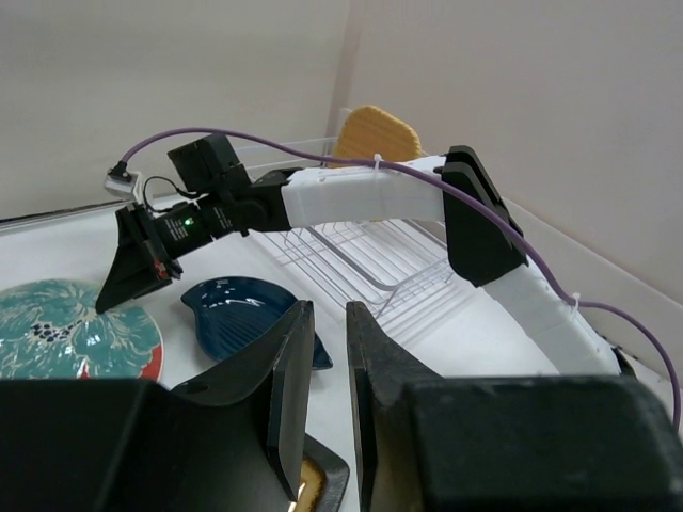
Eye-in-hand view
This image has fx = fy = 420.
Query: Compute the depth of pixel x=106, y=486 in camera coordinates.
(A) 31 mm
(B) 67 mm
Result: A
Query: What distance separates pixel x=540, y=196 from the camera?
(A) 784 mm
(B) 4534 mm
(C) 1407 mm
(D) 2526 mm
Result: A
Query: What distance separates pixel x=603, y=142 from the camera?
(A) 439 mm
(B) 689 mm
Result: B
